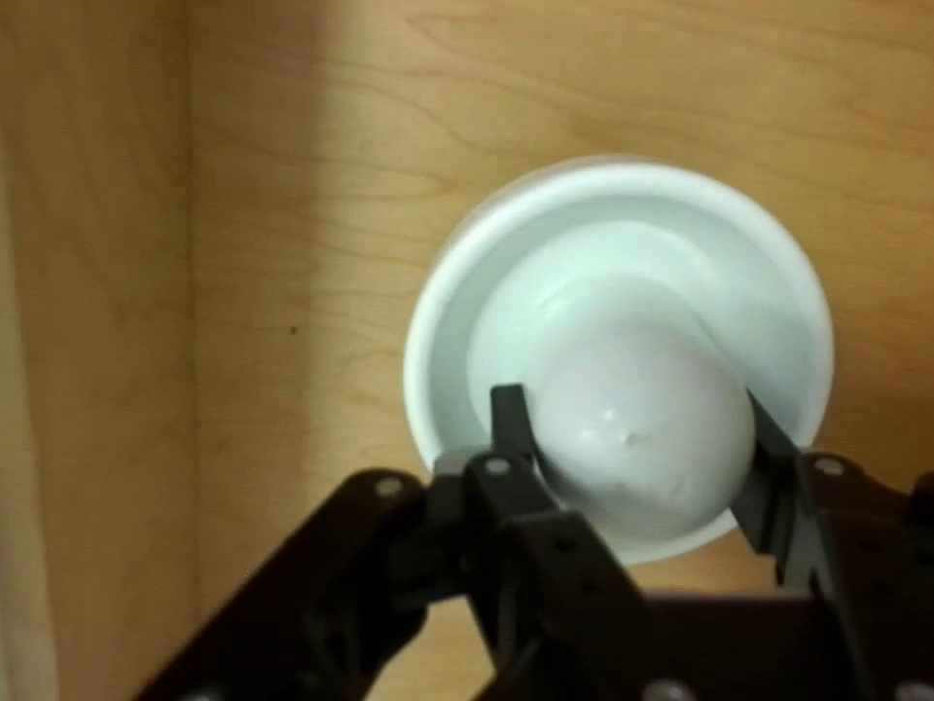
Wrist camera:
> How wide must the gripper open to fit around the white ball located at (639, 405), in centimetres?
~4.2 centimetres
